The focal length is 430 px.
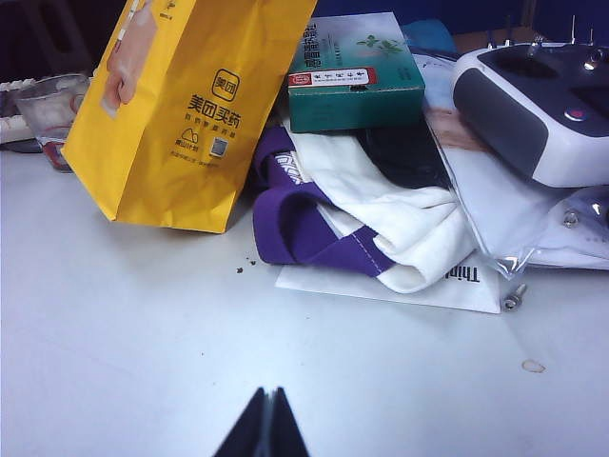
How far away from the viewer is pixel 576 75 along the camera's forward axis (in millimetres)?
307

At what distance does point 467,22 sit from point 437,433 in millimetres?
620

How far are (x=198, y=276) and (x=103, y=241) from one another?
0.115m

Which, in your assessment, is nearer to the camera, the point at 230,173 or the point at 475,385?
the point at 475,385

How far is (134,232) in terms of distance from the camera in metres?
0.389

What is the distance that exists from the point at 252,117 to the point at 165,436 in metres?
0.231

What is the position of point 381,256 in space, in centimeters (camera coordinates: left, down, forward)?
(-4.5, 1.9, 27.5)

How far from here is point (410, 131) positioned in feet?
1.171

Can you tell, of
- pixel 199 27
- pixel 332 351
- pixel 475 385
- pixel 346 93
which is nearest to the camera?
pixel 475 385

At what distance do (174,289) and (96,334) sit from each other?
0.191ft

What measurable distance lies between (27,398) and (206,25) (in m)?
0.259

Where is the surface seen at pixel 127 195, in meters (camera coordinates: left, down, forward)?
(0.128, -0.022, 0.304)

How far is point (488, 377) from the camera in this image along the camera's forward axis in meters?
0.234

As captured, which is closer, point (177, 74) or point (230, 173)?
point (177, 74)

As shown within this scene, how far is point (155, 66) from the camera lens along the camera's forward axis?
0.975ft

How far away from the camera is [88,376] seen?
268 mm

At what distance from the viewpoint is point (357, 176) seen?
1.120ft

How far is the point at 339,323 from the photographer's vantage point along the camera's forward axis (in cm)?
27.7

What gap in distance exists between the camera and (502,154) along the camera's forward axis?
30.8 centimetres

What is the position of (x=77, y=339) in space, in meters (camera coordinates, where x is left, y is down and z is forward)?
(0.157, 0.076, 0.294)

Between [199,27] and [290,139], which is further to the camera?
[290,139]

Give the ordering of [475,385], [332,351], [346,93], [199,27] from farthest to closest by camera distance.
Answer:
1. [346,93]
2. [199,27]
3. [332,351]
4. [475,385]

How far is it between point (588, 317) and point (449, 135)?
0.530ft
